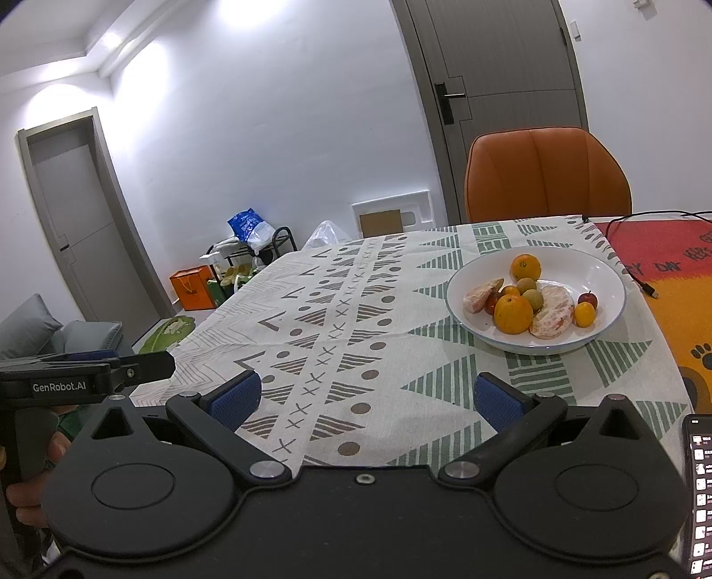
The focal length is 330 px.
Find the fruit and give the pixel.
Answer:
(529, 299)

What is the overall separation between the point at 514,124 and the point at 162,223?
263.5 cm

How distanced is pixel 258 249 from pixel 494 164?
5.140 ft

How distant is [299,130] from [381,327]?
171.5cm

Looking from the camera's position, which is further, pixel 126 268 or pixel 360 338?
pixel 126 268

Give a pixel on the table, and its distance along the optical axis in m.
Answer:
[356,321], 0.427 m

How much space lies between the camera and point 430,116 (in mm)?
1531

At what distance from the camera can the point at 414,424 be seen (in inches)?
10.22

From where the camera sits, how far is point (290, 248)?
2.118 meters

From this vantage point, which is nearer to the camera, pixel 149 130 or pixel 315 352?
pixel 315 352

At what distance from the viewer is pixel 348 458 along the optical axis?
0.807ft

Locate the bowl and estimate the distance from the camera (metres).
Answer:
[609,285], 0.290 metres

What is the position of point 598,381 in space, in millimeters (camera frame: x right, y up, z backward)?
(203, -76, -230)

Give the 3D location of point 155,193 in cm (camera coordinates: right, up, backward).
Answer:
(-169.9, 81.0, -221.8)

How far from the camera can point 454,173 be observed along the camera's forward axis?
5.420 ft

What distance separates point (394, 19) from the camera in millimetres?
1287

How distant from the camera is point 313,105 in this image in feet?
5.409

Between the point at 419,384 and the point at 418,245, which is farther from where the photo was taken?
the point at 418,245

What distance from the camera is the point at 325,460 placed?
0.248 metres

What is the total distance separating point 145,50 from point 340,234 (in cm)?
217.2
